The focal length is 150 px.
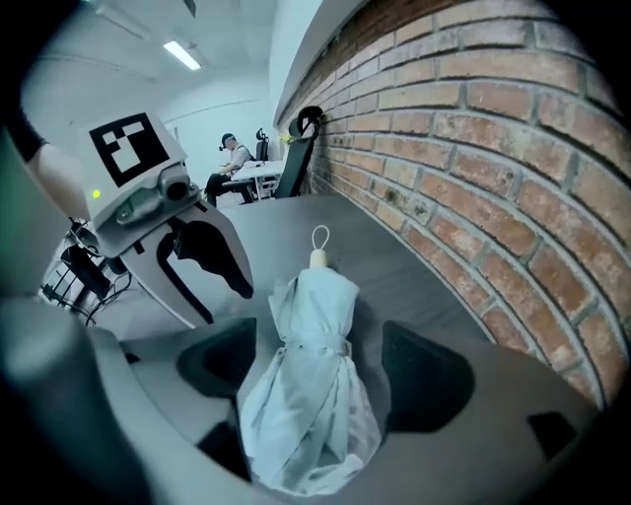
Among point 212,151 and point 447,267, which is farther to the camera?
point 212,151

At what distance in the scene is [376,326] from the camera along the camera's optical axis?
0.200 m

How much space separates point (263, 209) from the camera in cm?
53.1

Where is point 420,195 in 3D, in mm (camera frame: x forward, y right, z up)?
(277, 228, 116)

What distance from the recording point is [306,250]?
0.345 metres

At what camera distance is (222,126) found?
2.144 meters

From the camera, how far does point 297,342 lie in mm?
122

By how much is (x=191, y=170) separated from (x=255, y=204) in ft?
10.643

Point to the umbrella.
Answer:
(316, 386)

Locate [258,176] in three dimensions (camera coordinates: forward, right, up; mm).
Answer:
(1024, -433, 550)

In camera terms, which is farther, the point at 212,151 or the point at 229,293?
the point at 212,151

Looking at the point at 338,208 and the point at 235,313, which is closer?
the point at 235,313

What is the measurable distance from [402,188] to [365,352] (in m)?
0.355

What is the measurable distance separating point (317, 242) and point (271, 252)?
11.5 centimetres

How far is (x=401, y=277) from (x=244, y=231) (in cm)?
43.1

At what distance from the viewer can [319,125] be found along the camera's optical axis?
2.284ft

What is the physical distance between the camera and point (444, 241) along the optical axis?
24.2 cm

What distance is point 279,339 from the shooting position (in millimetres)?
193
